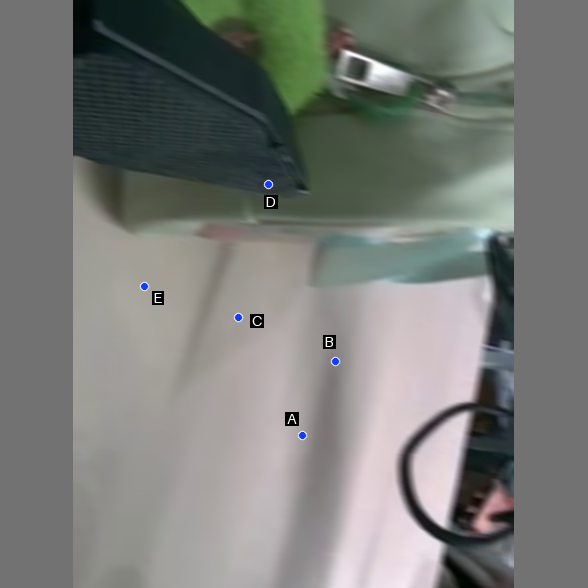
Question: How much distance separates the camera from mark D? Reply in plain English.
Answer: It's roughly 0.102 m from the lens.

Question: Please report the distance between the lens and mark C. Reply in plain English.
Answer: 0.333 m.

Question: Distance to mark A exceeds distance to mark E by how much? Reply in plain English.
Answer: It's 0.124 m farther away.

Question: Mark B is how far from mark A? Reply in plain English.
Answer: The distance is about 0.059 m.

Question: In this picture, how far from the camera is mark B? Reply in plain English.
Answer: The camera is 0.430 m from mark B.

